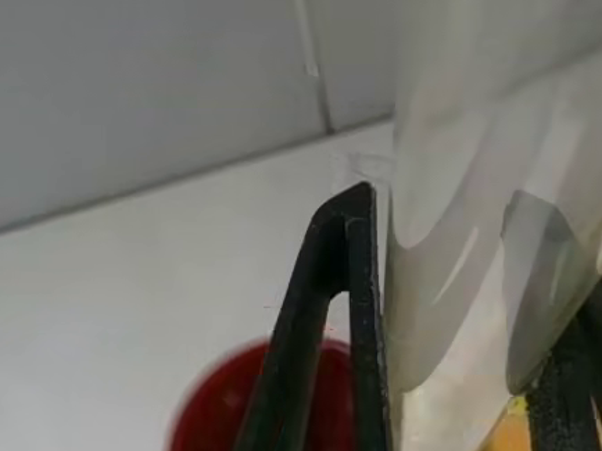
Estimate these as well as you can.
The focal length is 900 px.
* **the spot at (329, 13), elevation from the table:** 8 centimeters.
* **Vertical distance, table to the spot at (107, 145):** 4 centimeters.
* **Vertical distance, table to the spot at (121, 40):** 10 centimeters.
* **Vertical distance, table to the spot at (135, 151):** 3 centimeters.
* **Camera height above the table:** 36 centimeters.
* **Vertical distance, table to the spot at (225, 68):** 6 centimeters.
